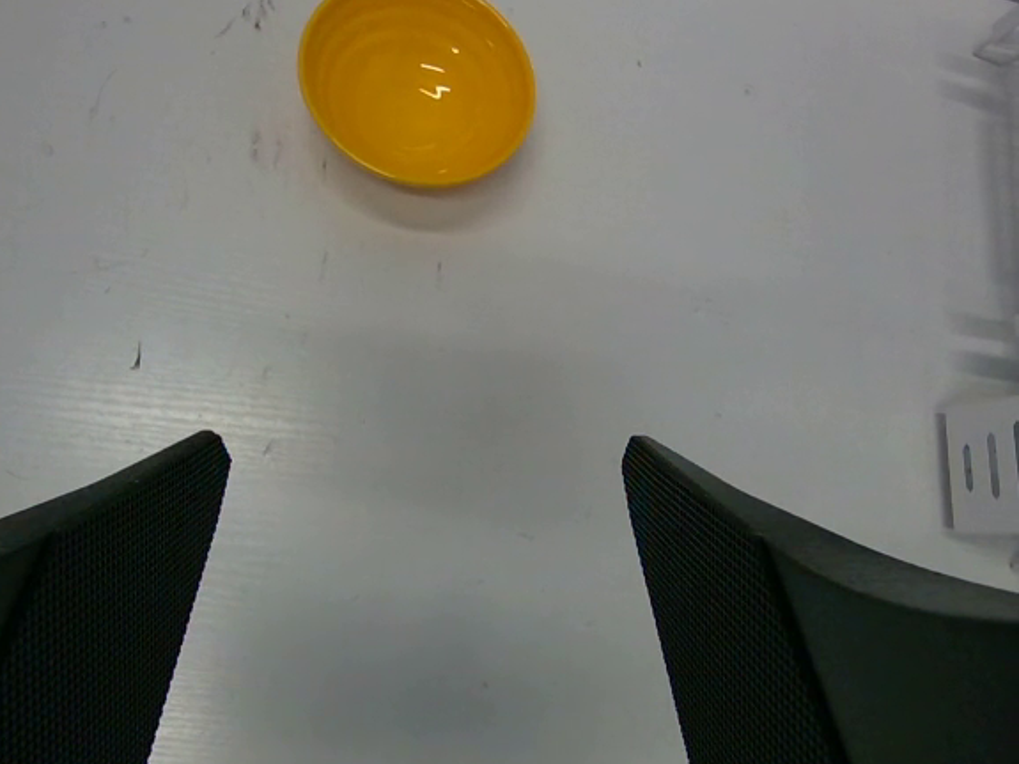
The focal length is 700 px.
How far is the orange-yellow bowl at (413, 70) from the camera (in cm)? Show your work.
Real size ≈ 12.5 cm
Edge pixels: (307, 24), (524, 133)
Size in pixels = √((524 - 307)² + (133 - 24)²) = 243 px
Depth = focal length · real size / size in pixels = 700 · 12.5 / 243 = 36.0 cm
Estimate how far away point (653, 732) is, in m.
0.36
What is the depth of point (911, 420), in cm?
44.0
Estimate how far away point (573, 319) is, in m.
0.40
